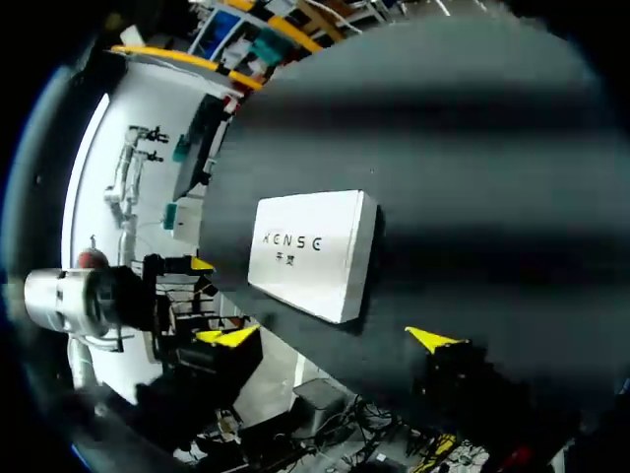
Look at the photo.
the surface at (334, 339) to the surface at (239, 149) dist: 0.596 m.
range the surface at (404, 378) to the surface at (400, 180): 0.235 m.
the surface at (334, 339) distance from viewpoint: 0.266 m.
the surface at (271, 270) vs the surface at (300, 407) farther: The surface at (300, 407).
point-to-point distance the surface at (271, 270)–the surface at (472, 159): 0.304 m.
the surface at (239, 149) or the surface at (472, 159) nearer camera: The surface at (472, 159).
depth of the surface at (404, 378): 0.198 m.
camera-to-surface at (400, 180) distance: 0.225 m.
